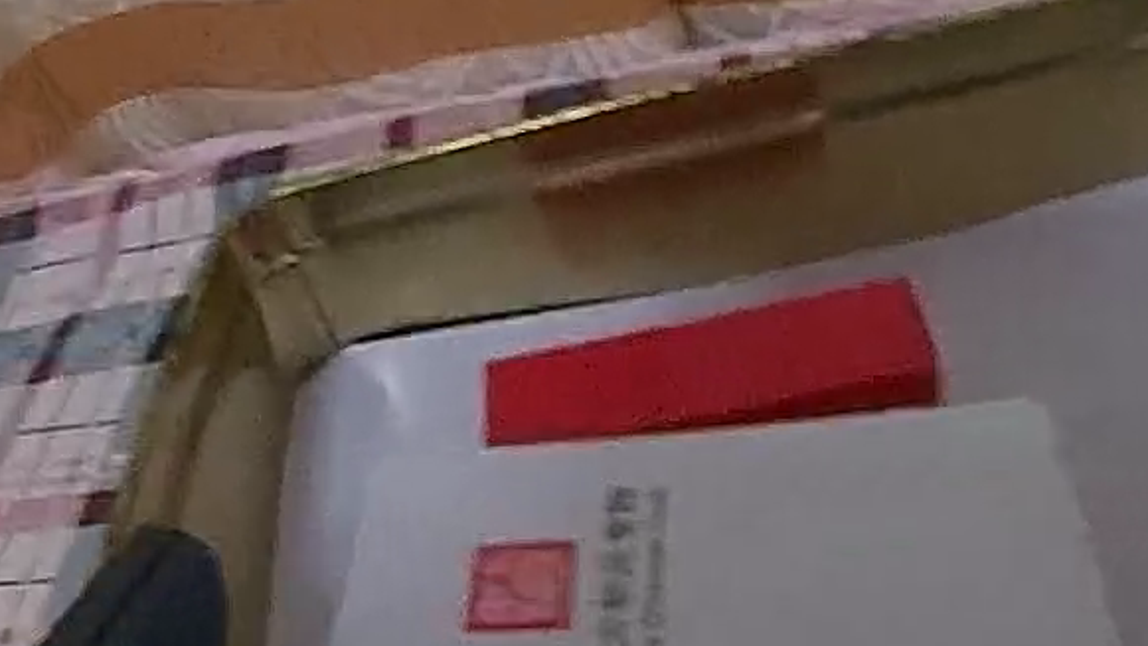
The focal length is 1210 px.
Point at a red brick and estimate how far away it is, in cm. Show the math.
Position in the image: (712, 356)
Edges: (484, 389), (931, 339)
Size in the image = sqrt((931 - 484)^2 + (389 - 339)^2) = 450 px
Real size ≈ 6.3 cm
Depth = focal length * real size / size in the image = 1210 * 6.3 / 450 = 16.9 cm
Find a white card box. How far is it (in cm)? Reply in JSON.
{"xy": [722, 603], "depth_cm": 10.9}
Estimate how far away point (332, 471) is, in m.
0.198
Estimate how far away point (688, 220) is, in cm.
21.0
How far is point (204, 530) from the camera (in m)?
0.165
